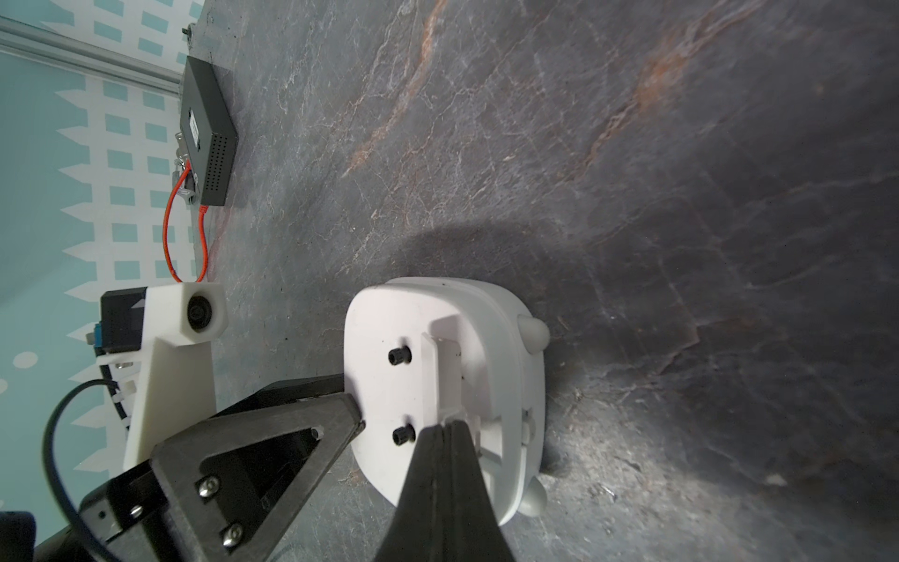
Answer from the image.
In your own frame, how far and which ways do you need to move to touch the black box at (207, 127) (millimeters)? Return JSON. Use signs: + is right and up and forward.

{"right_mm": -274, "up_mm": 65, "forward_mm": 328}

